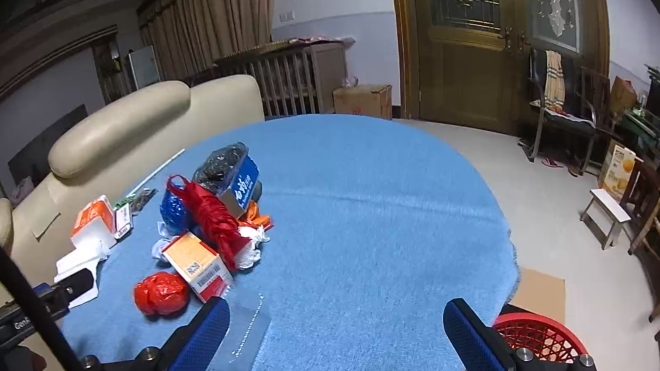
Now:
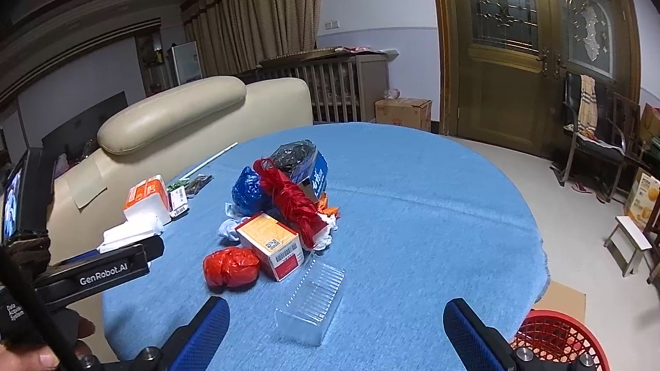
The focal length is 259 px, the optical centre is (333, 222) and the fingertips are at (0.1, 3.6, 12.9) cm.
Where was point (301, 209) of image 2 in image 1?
[218, 227]
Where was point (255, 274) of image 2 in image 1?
[183, 300]
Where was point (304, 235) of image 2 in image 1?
[224, 255]
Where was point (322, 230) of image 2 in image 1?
[246, 247]
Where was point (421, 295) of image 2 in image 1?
[359, 314]
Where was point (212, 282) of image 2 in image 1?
[143, 312]
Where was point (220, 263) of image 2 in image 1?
[146, 293]
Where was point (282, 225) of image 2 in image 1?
[204, 244]
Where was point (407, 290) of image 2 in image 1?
[343, 308]
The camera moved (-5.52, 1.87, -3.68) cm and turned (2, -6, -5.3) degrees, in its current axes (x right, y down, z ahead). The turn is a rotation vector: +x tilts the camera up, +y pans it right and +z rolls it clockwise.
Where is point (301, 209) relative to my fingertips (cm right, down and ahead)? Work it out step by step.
Same point in image 1: (218, 227)
Lens distortion: too large to triangulate
Depth ≈ 29.7 cm
Right of the camera = (x − centre x) × depth / focal length = (301 − 333) × 29.7 / 259 = -3.7 cm
Down from the camera = (y − centre y) × depth / focal length = (209 − 222) × 29.7 / 259 = -1.5 cm
From the fingertips = (right, down, depth) − fingertips = (-3.7, -1.5, 29.7) − (0.1, 3.6, 12.9) = (-3.8, -5.1, 16.8) cm
Would the fingertips close on that exact spot? no
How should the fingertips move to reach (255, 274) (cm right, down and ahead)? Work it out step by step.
Same point in image 1: (183, 300)
Lens distortion: too large to triangulate
Depth ≈ 28.4 cm
Right of the camera ≈ -9.0 cm
Down from the camera ≈ 6.0 cm
From the fingertips = (right, down, depth) − fingertips = (-9.0, 6.0, 28.4) − (0.1, 3.6, 12.9) = (-9.1, 2.4, 15.5) cm
Would the fingertips close on that exact spot? no
